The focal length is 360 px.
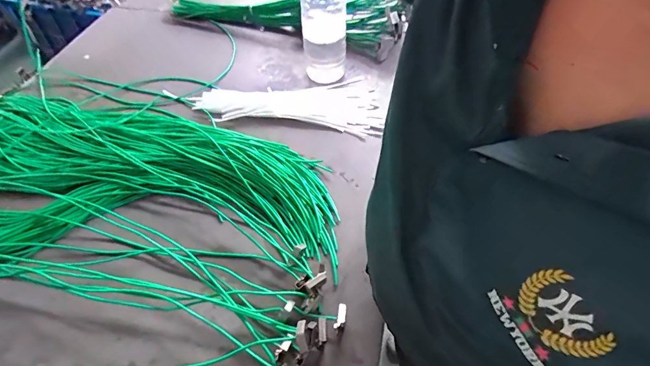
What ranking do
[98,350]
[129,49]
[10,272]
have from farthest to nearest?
1. [129,49]
2. [10,272]
3. [98,350]

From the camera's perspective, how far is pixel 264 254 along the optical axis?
614mm

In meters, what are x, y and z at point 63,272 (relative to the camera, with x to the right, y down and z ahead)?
(-0.421, 0.145, 0.586)

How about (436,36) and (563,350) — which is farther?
(436,36)

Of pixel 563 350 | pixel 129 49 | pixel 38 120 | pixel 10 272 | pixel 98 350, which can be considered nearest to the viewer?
pixel 563 350

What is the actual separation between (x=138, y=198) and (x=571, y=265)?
0.71 meters

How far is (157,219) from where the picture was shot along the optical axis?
0.70 metres

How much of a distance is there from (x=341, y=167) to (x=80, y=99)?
662 millimetres

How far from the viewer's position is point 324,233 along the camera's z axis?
63.8 cm

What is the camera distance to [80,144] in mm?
757

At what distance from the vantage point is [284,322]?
52.5 cm

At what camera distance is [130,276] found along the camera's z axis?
606mm

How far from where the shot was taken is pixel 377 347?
1.727ft

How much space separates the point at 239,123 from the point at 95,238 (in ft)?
1.16

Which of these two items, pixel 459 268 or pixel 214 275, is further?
pixel 214 275

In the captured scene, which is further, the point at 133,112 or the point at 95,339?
the point at 133,112

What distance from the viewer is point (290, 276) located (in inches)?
23.24

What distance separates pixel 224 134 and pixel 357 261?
0.37 meters

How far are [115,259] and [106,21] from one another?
0.84 metres

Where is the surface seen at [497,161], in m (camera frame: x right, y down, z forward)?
(0.101, -0.012, 0.212)

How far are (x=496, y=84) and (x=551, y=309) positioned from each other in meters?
0.13

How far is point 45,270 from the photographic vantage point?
0.58m

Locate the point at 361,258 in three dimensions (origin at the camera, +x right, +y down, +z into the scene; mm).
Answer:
(60, 127, 610)
